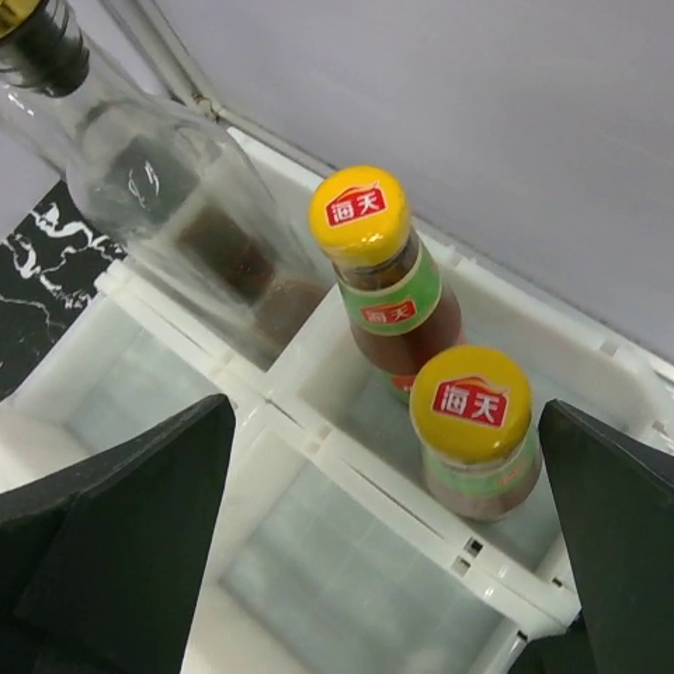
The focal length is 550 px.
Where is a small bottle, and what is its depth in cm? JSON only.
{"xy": [471, 399], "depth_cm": 14.6}
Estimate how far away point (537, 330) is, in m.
0.283
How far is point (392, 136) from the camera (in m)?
0.361
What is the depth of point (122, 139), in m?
0.178
